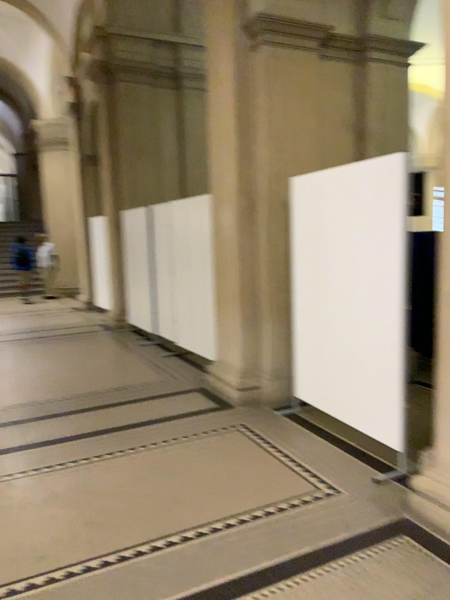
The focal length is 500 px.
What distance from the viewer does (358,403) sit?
3363 millimetres

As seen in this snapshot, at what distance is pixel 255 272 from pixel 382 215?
1.54m

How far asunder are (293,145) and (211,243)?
1.12 metres

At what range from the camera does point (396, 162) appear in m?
2.90

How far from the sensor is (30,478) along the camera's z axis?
10.3 ft

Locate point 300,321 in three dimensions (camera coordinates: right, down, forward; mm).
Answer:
(586, 181, 3941)

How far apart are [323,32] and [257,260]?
205 centimetres

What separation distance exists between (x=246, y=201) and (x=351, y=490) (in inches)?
97.0

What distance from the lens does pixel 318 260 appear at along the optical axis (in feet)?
11.9

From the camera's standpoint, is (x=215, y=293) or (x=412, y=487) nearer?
(x=412, y=487)

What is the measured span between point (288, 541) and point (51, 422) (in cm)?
239

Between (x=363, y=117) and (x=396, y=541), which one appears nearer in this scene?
(x=396, y=541)

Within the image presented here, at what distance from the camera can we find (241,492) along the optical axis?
2883 mm

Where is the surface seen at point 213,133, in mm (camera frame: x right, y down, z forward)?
(-112, -1451, 4391)

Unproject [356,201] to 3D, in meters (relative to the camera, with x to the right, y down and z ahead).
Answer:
(0.84, -0.62, 3.20)

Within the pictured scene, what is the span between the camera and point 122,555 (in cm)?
235

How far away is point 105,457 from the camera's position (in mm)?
3404

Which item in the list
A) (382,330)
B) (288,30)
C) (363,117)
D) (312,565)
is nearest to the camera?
(312,565)

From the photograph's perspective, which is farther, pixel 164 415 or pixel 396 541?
pixel 164 415

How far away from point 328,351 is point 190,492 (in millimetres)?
1408

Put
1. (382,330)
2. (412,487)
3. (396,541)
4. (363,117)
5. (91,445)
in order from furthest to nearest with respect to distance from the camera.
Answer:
(363,117)
(91,445)
(382,330)
(412,487)
(396,541)

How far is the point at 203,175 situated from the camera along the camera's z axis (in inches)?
191

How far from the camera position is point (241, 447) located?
3.49 meters
